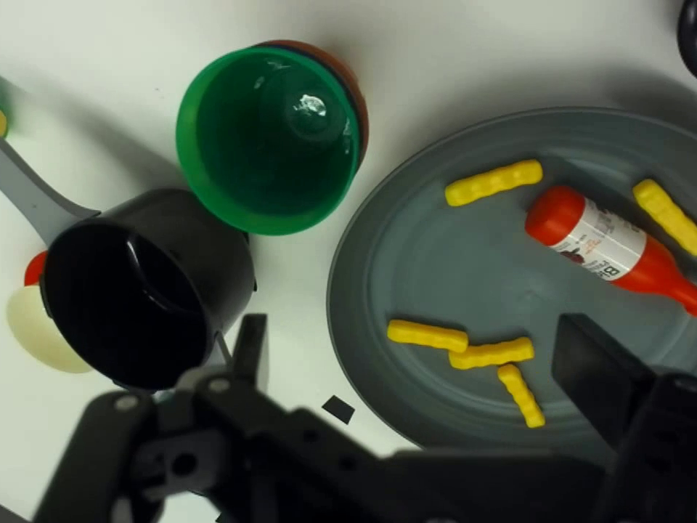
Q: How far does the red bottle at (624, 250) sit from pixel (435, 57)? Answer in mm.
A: About 144mm.
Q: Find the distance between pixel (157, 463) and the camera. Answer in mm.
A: About 107mm.
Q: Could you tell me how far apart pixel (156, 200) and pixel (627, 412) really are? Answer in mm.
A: About 282mm.
